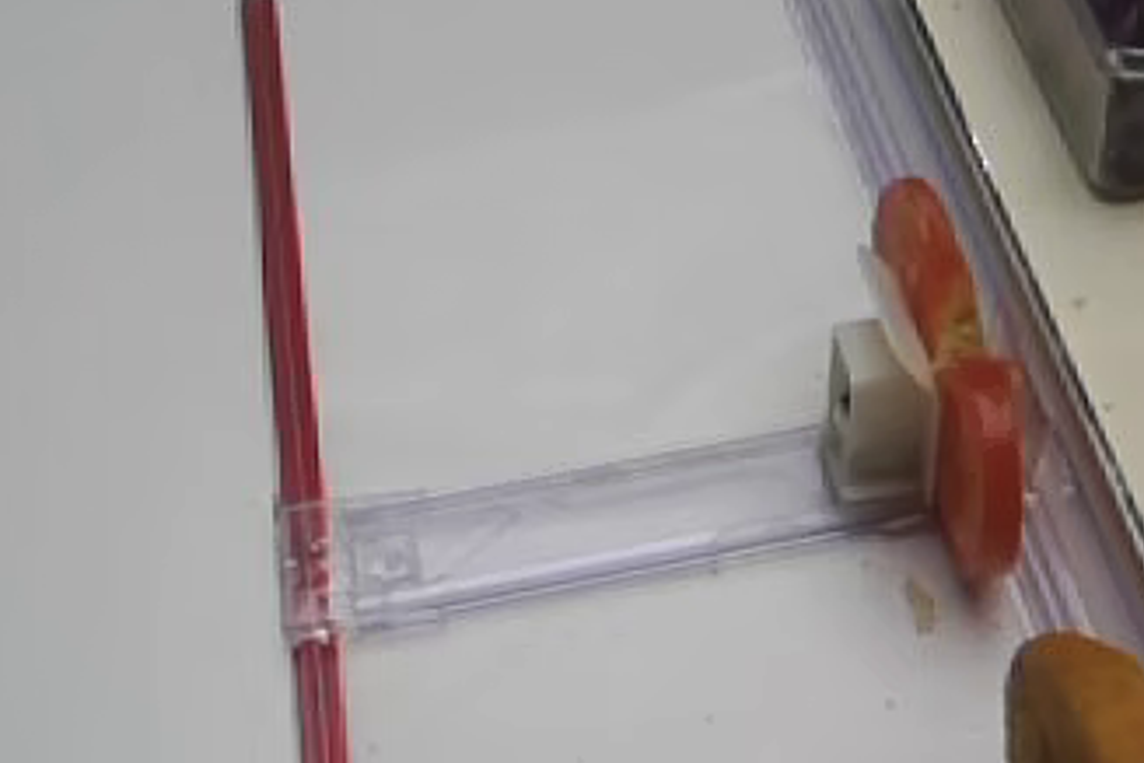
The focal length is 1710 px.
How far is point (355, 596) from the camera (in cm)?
40.4
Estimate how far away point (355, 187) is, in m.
0.482
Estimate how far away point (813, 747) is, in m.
0.373
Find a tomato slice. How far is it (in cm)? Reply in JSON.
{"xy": [977, 393], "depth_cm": 35.0}
